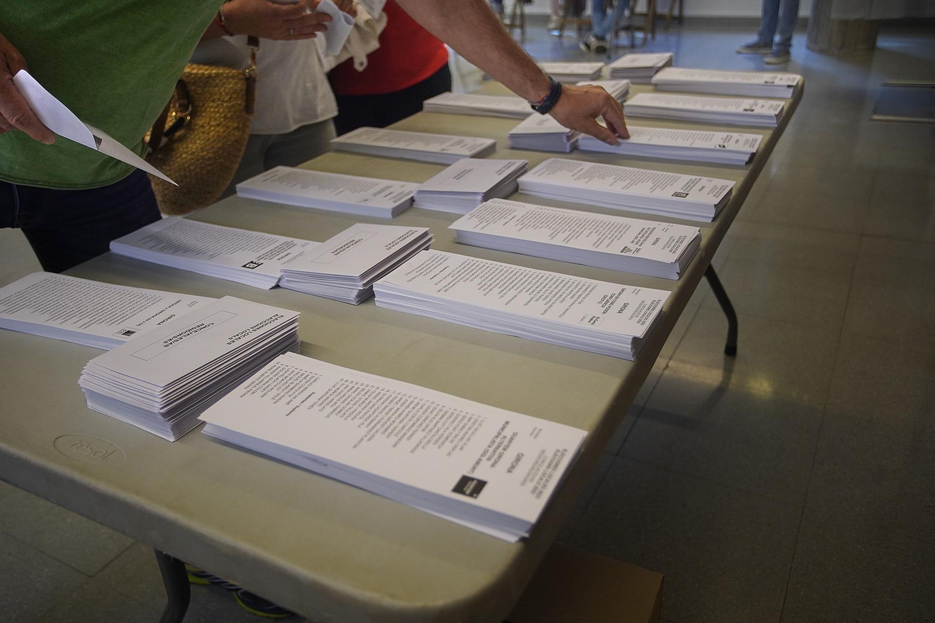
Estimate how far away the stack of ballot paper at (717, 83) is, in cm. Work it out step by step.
Edge pixels: (651, 78), (799, 86)
True size: about 38.3 cm
Size in pixels = sqrt((799 - 651)^2 + (86 - 78)^2) = 148 px
Focal length: about 700 px
Depth = focal length * true size / size in pixels = 700 * 38.3 / 148 = 181.1 cm
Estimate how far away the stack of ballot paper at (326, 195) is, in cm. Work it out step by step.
Edge pixels: (241, 182), (412, 203)
True size: about 32.1 cm
Size in pixels = sqrt((412 - 241)^2 + (203 - 182)^2) = 172 px
Depth = focal length * true size / size in pixels = 700 * 32.1 / 172 = 130.6 cm
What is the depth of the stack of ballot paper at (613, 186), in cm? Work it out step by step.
Edge pixels: (524, 174), (727, 202)
True size: about 35.4 cm
Size in pixels = sqrt((727 - 524)^2 + (202 - 174)^2) = 205 px
Depth = focal length * true size / size in pixels = 700 * 35.4 / 205 = 120.9 cm
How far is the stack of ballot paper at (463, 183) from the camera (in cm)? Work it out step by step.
Edge pixels: (414, 206), (526, 160)
True size: about 21.5 cm
Size in pixels = sqrt((526 - 414)^2 + (206 - 160)^2) = 121 px
Depth = focal length * true size / size in pixels = 700 * 21.5 / 121 = 124.4 cm
